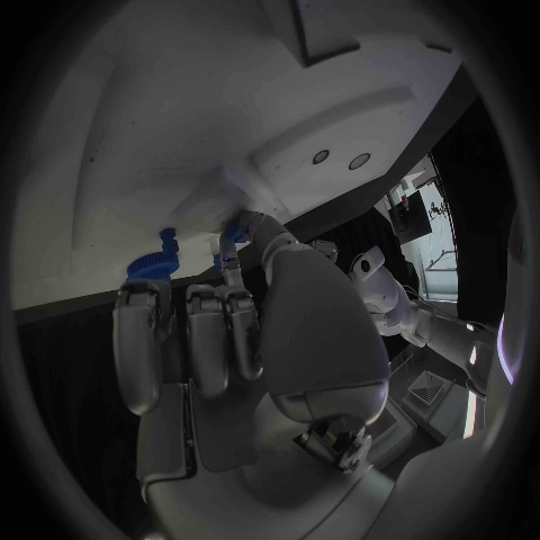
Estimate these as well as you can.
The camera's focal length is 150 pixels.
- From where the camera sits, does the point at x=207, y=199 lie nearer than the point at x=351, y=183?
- yep
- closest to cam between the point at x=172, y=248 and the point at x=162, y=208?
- the point at x=162, y=208
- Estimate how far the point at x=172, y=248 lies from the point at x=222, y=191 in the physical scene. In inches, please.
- 2.2 in
